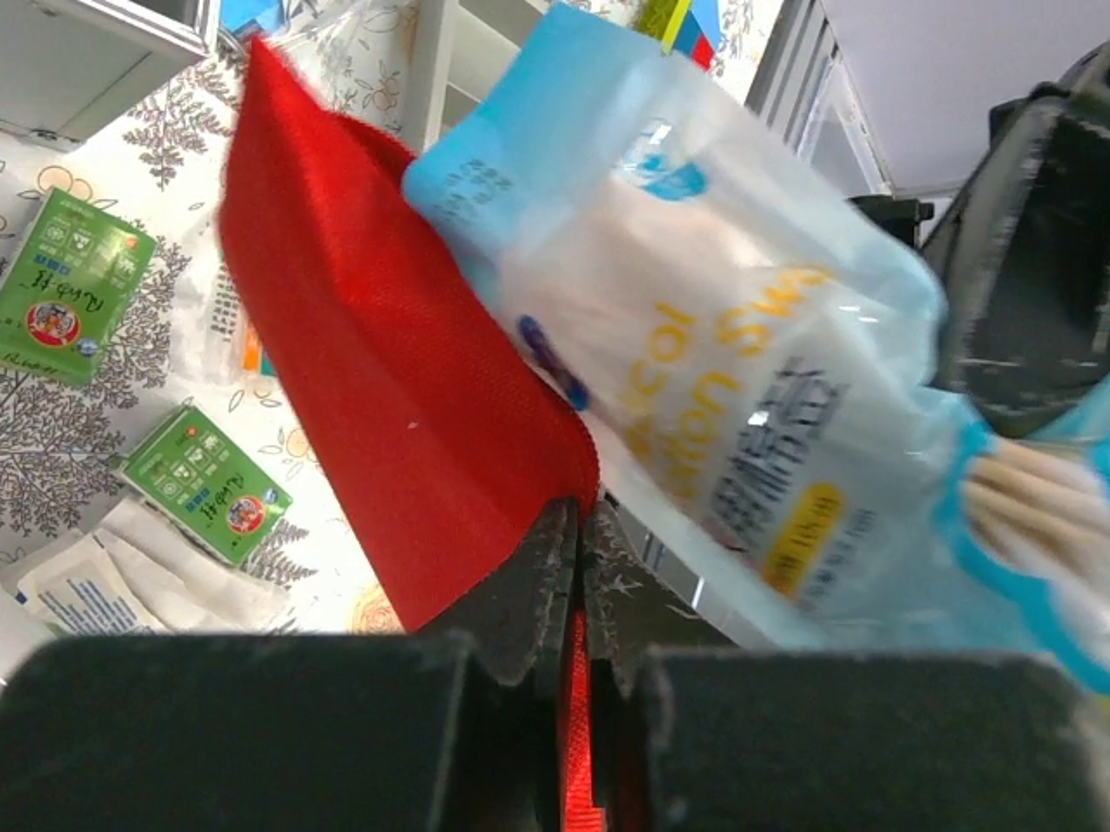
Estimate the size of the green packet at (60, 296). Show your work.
True size ≈ 6.0 cm
Edges: (24, 370), (102, 211)
Apparent size = √((102 − 24)² + (370 − 211)²) = 177 px
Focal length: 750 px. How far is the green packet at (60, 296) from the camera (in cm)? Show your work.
Depth = focal length × true size / apparent size = 750 × 6.0 / 177 = 25.4 cm
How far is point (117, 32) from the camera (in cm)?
17.5
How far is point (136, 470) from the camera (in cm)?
27.0
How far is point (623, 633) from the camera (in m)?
0.082
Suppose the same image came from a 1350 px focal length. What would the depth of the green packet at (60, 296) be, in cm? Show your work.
Depth = focal length × true size / apparent size = 1350 × 6.0 / 177 = 45.8 cm
